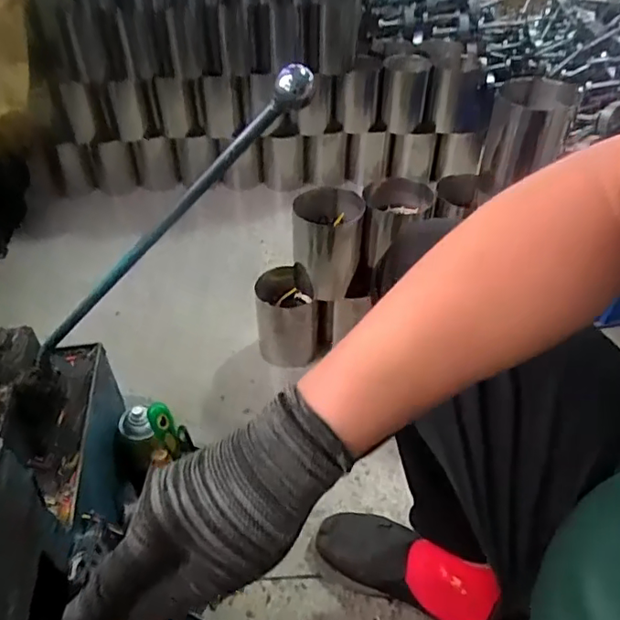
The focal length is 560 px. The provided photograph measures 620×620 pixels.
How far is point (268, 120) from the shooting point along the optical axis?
0.408m

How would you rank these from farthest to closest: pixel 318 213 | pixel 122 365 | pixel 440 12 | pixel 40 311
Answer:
pixel 440 12 > pixel 40 311 > pixel 122 365 > pixel 318 213

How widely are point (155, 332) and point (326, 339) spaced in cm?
42.2

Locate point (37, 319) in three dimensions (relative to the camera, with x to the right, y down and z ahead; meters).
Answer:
(-0.624, 0.022, 1.244)

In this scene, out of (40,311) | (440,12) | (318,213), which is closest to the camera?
(318,213)

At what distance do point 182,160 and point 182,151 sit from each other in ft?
0.093

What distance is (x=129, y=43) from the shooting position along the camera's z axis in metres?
1.345

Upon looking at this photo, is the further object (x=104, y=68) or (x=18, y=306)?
(x=104, y=68)

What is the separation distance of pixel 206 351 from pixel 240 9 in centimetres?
79.1

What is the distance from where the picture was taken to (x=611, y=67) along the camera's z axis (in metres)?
1.396

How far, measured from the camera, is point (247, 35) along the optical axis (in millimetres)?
1302

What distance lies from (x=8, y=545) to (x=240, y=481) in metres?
0.260

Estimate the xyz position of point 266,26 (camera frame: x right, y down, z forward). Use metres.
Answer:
(-0.100, -0.649, 1.272)

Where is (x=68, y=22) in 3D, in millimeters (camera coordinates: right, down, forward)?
(-576, -685, 1304)

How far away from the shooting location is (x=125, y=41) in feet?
4.404

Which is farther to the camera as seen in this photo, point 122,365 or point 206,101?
point 206,101

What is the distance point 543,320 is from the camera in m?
0.330

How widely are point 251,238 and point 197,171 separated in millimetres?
296

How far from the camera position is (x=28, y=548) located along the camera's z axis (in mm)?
461

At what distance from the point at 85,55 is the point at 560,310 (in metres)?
1.402

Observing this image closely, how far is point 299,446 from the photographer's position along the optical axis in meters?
0.300

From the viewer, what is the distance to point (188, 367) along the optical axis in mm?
1245

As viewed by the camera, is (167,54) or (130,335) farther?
(167,54)
